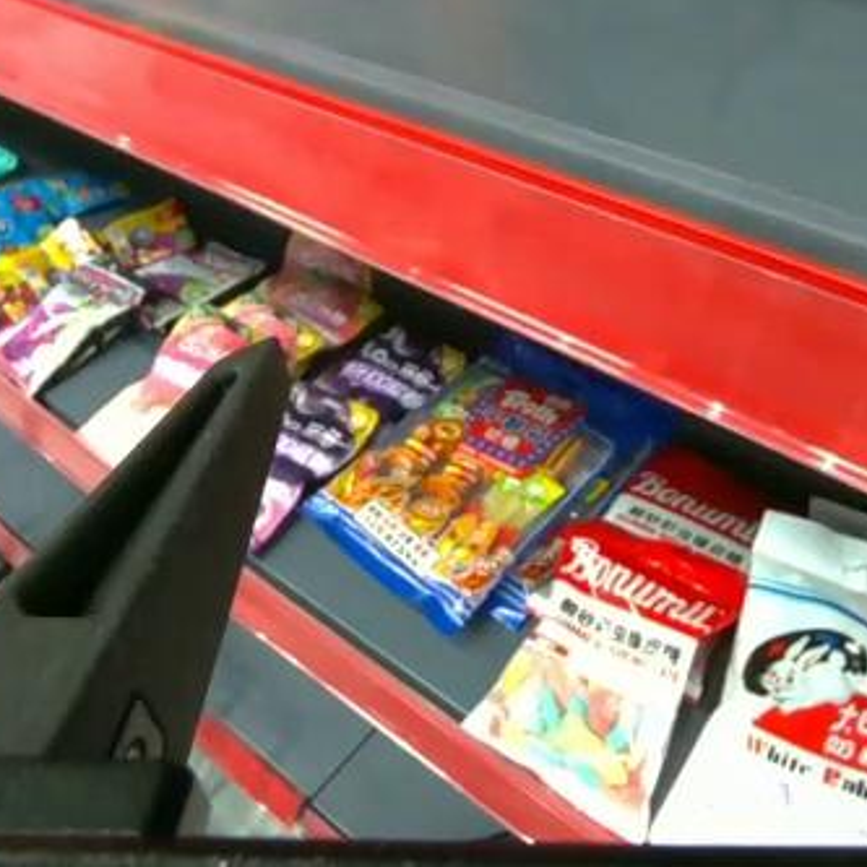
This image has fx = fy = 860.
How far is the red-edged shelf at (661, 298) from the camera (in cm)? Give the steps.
True size ≈ 3.9 cm
Opposite edges: (632, 381), (688, 222)
Size in the image = √((688 − 632)² + (381 − 222)²) = 169 px
Distance = focal length × true size / size in the image = 860 × 3.9 / 169 = 19.8 cm
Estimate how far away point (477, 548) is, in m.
0.60
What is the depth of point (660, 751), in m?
0.51
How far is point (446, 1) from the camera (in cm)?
28.6
